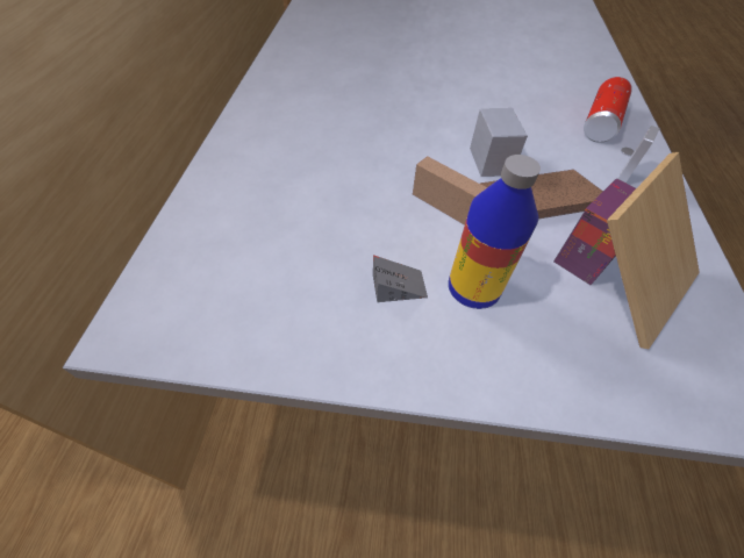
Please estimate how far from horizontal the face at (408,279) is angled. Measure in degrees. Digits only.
32
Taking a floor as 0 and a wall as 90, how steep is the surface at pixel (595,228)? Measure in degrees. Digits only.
90
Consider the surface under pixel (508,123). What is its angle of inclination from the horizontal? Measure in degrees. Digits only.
0
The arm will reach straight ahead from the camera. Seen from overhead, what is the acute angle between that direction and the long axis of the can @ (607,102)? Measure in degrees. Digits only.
27
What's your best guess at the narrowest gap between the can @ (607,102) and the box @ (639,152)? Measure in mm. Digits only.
59
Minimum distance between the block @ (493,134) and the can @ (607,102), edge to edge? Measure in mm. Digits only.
144
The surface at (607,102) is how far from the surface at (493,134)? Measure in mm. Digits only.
244
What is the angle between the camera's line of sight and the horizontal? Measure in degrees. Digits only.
54
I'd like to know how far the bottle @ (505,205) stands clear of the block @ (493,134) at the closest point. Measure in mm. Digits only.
174
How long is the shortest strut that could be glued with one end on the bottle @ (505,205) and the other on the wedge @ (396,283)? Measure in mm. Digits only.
27
